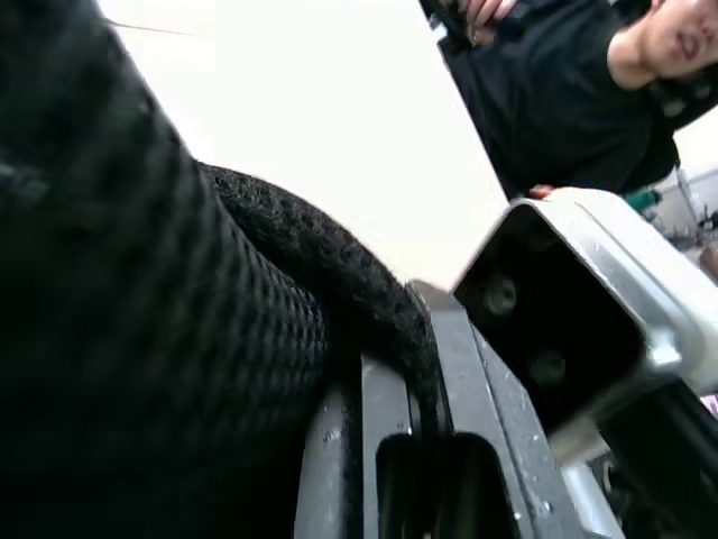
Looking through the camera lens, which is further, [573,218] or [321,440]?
[573,218]

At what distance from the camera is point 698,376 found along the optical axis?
99mm

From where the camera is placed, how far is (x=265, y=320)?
0.212ft

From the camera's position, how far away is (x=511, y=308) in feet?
0.35

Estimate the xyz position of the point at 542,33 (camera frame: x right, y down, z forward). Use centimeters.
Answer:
(35.5, -45.7, 85.7)

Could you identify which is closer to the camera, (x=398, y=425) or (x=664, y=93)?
(x=398, y=425)

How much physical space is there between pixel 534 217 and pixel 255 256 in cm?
7.6

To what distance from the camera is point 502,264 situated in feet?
0.36

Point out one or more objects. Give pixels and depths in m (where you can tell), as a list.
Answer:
- person (562,91): 0.849 m
- pouch (169,336)

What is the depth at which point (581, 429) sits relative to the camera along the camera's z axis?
97 millimetres

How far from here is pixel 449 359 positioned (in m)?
0.06

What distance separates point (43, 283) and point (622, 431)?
10.3 cm

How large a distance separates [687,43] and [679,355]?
2.982 ft

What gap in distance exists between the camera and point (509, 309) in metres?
0.11

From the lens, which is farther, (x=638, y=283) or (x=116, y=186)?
(x=638, y=283)

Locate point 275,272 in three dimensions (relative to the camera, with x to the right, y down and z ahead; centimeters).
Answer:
(-1.2, 0.1, 6.2)

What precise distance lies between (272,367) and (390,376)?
0.02 metres

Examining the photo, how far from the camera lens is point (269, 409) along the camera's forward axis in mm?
64
